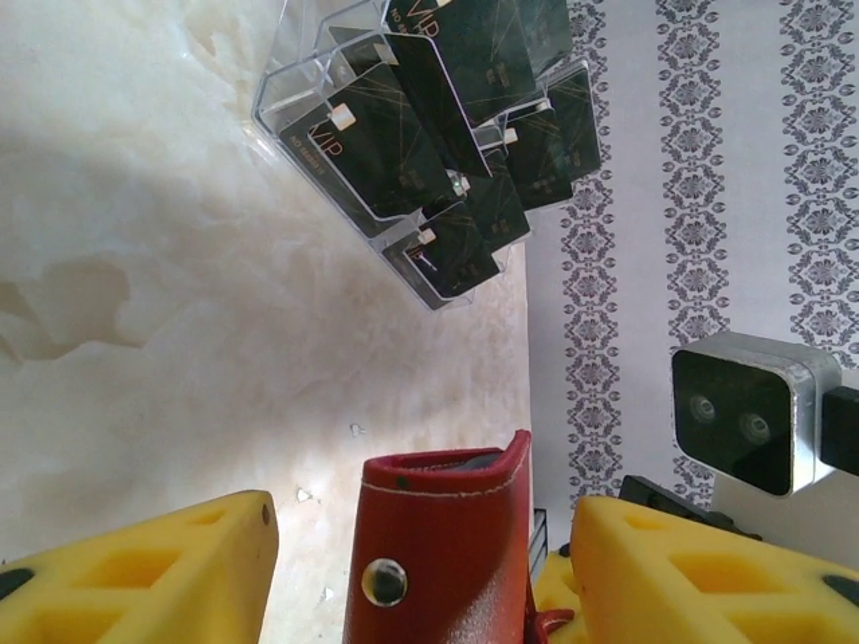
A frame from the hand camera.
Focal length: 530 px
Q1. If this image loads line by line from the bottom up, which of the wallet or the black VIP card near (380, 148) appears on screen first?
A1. the wallet

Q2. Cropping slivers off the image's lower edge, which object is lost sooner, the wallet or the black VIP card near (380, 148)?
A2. the wallet

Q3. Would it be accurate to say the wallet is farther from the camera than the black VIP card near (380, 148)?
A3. no

